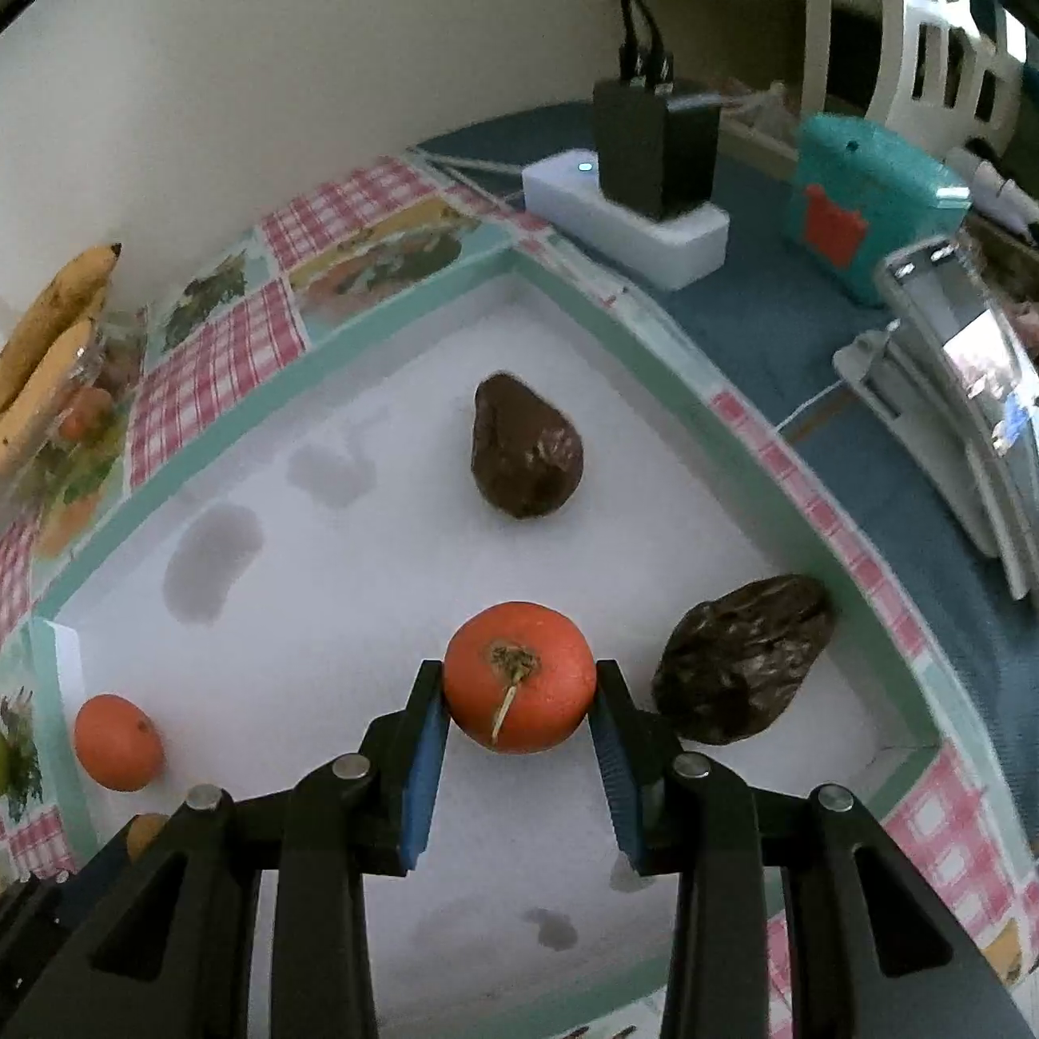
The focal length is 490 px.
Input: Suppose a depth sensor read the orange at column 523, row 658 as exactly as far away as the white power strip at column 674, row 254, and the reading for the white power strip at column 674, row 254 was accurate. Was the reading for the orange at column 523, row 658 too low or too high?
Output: too high
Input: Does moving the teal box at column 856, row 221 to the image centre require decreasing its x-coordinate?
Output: yes
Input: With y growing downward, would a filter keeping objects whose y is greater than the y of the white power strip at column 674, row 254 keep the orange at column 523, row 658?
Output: yes
